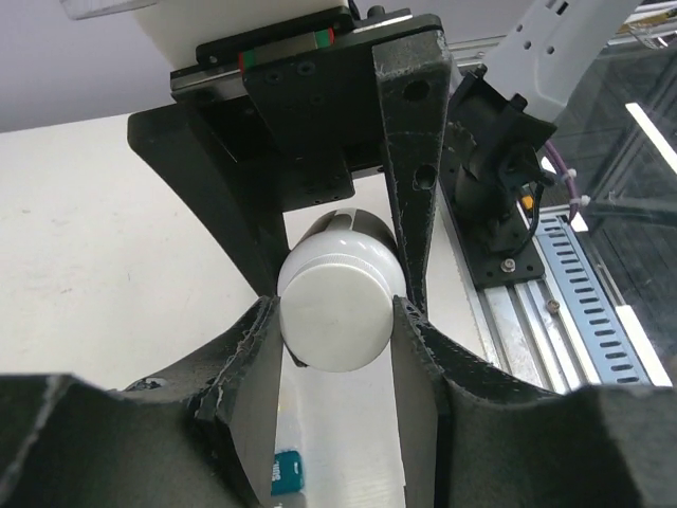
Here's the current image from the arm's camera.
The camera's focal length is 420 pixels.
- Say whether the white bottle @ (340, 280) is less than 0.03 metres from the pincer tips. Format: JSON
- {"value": true}
